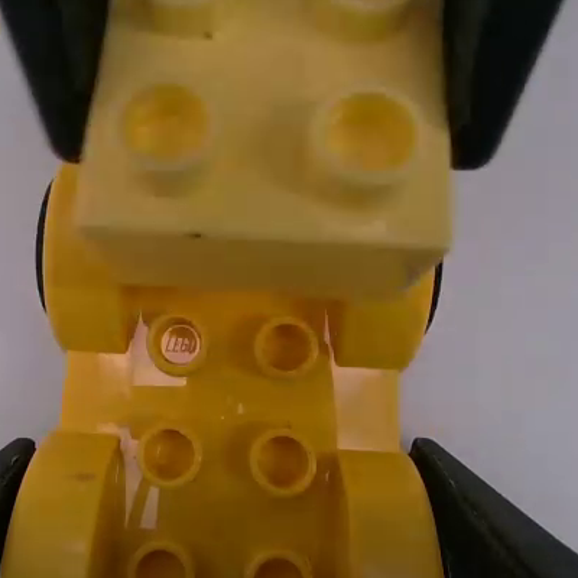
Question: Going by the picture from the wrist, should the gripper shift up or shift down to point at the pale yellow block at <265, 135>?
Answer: up

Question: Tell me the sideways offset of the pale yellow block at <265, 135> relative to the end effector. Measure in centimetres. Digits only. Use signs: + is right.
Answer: 0.4

